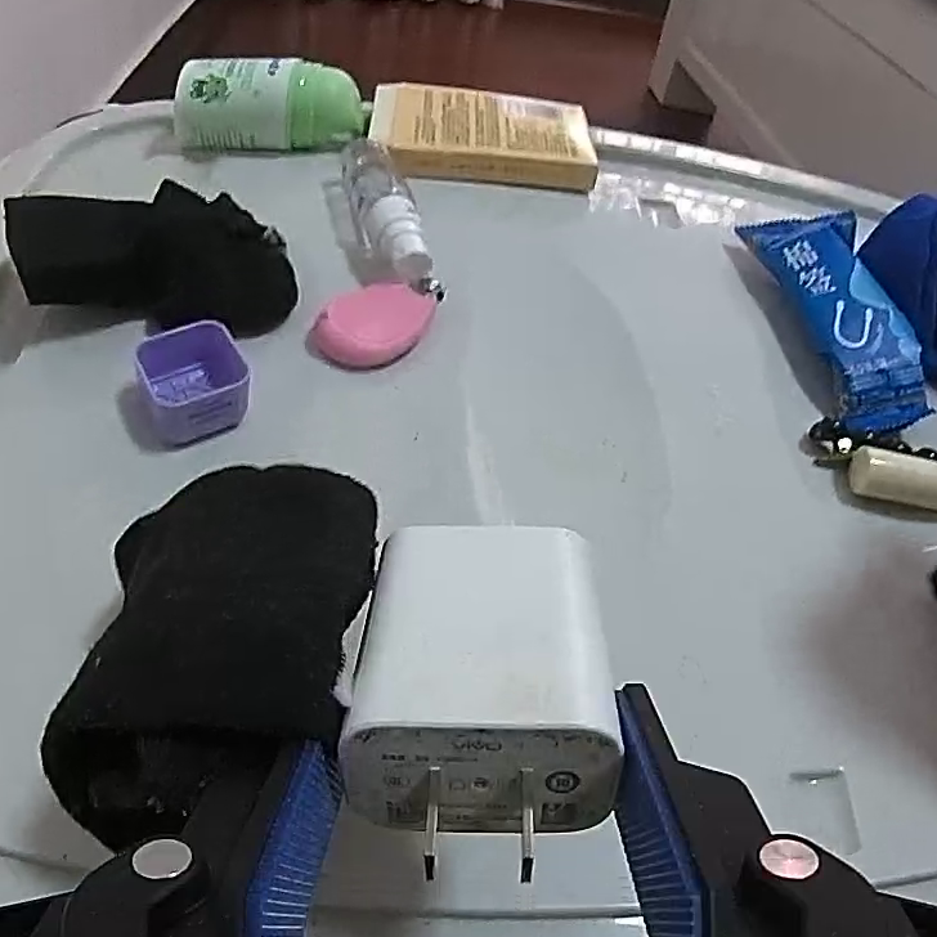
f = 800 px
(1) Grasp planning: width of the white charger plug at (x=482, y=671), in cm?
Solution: around 3.7cm
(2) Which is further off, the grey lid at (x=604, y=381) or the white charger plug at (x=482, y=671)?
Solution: the grey lid
